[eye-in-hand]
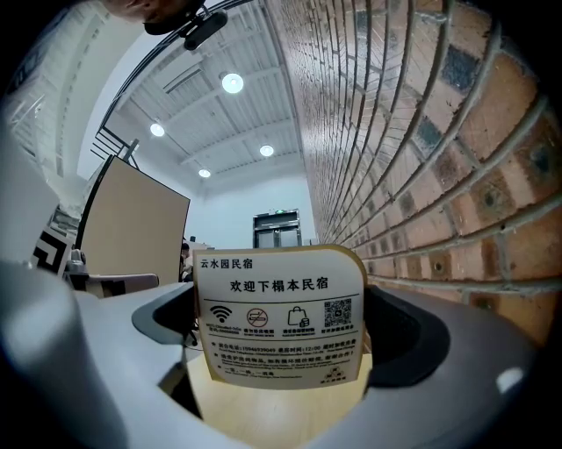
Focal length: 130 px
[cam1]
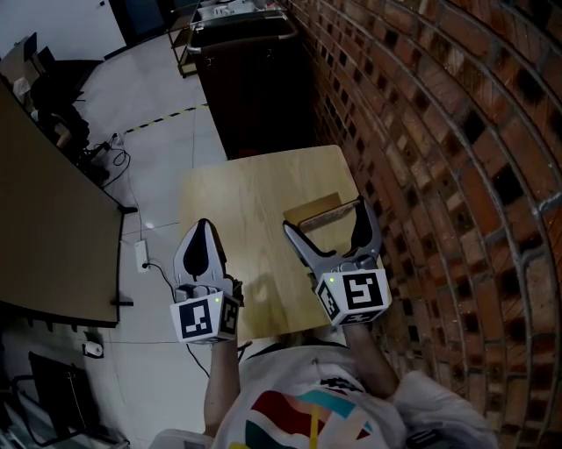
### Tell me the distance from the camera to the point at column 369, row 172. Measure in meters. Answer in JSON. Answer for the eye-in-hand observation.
{"result_m": 0.32}

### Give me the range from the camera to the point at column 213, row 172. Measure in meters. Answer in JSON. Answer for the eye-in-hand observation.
{"result_m": 6.39}

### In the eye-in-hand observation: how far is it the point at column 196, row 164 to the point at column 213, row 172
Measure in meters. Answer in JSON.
{"result_m": 0.99}

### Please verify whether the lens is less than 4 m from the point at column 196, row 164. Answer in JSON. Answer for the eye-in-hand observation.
{"result": false}

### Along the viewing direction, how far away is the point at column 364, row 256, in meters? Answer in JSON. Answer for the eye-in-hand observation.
{"result_m": 0.44}

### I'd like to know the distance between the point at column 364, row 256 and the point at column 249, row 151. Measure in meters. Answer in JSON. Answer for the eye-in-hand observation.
{"result_m": 6.34}

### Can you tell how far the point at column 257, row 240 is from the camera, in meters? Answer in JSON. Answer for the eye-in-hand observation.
{"result_m": 5.18}

